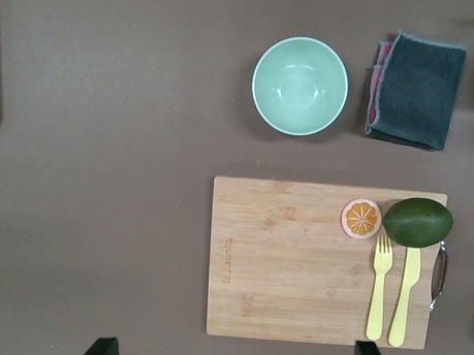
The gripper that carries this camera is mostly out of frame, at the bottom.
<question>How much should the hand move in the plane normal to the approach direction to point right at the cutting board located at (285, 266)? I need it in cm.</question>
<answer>4.2 cm to the right, then 7.8 cm down.</answer>
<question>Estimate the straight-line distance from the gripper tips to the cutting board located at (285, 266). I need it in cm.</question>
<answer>Approximately 42.1 cm.</answer>
